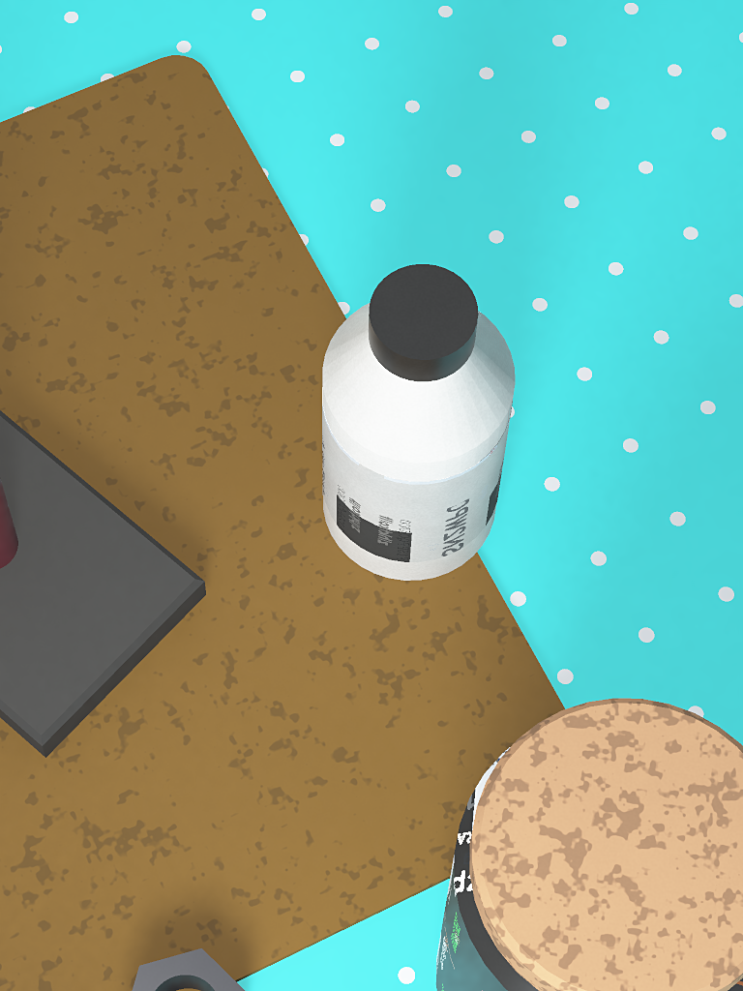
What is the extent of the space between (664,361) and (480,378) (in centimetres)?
13.9

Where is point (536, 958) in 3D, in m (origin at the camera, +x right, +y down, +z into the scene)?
(0.039, 0.111, 0.581)

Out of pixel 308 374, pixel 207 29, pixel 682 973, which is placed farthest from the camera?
pixel 207 29

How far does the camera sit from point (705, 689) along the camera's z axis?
0.758 m

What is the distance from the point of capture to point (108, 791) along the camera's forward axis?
73.8cm

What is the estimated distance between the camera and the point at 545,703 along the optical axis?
75.2cm

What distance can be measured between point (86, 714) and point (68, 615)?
31mm

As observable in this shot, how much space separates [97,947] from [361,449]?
0.168 metres

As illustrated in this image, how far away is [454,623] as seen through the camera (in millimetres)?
763

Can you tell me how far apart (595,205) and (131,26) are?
177 millimetres

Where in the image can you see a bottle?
(415,426)

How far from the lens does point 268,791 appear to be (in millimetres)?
739

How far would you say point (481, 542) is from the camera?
0.770 metres

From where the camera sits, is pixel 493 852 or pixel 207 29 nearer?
pixel 493 852

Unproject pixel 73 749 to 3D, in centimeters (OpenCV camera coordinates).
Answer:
(-9.1, 7.8, 74.3)

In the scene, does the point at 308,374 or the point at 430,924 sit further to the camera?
the point at 308,374

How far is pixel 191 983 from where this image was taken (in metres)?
0.708

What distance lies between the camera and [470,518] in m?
0.739
